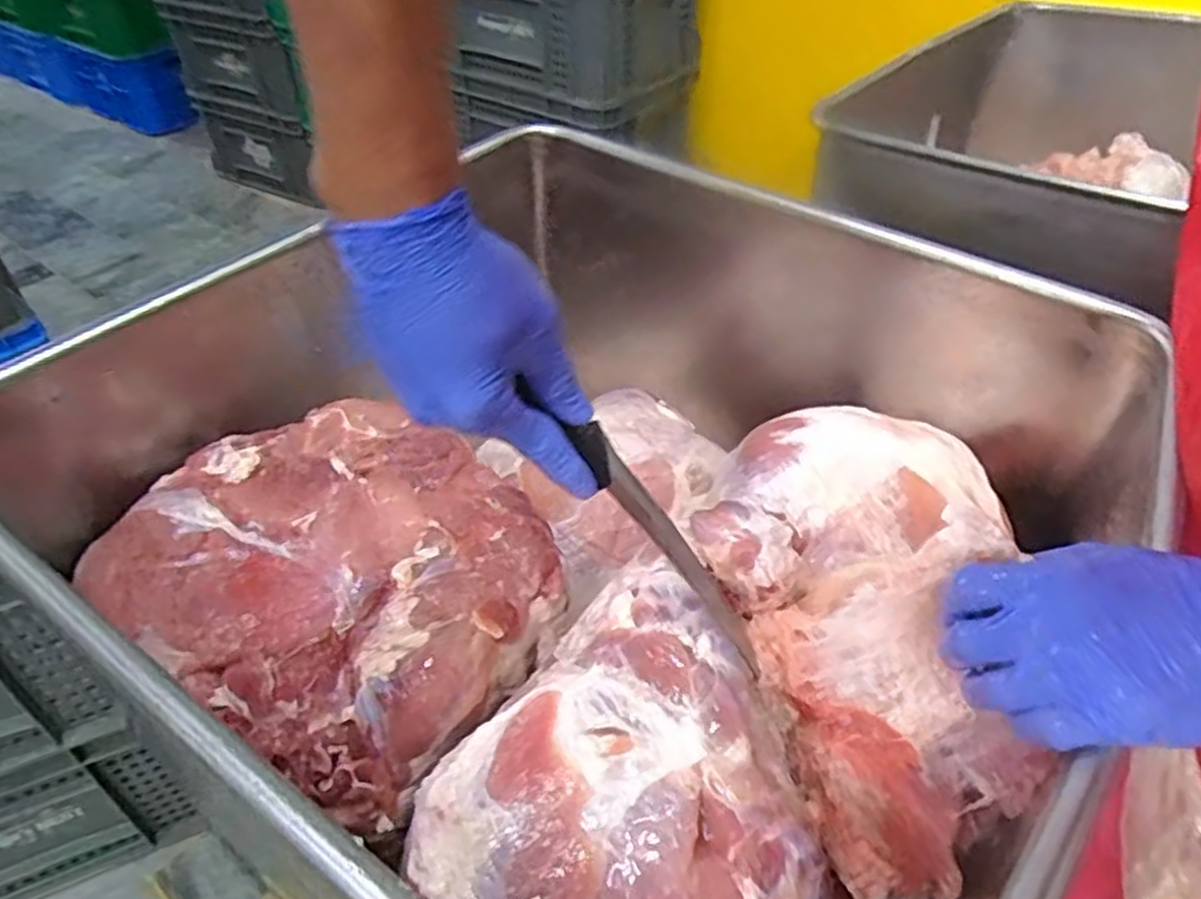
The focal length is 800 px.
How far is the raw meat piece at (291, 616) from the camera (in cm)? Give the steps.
Opposite edges: (188, 456), (488, 716)
True span ~ 30.8 cm
Span in the image = sqrt((488 - 188)**2 + (716 - 456)**2) = 397 px
Distance = focal length * true span / span in the image = 800 * 30.8 / 397 = 62.1 cm
